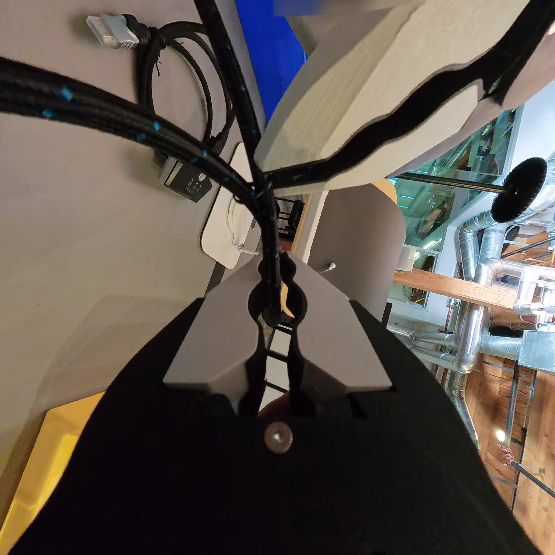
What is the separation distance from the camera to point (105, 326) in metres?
0.273

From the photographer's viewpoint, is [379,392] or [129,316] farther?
[129,316]

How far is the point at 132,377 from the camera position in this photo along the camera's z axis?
65mm

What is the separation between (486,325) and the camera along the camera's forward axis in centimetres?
266.7

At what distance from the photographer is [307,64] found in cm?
6.3

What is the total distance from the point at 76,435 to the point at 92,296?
128 millimetres

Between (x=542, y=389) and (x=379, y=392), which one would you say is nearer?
(x=379, y=392)

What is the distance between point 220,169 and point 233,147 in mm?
412

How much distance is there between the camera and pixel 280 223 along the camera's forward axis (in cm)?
324.4

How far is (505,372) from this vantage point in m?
3.130

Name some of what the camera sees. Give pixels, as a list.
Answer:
- black blue-flecked braided cable (270, 240)

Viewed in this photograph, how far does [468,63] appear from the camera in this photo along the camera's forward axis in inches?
2.84

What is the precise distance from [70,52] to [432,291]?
3.037 m

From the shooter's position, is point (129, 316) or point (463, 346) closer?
point (129, 316)

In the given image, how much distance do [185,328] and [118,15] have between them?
0.280m

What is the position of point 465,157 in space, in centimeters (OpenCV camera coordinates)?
(379.5, -242.2, 470.6)

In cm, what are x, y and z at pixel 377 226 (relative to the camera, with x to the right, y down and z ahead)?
(22.2, -11.3, 51.4)

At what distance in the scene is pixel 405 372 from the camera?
0.221ft
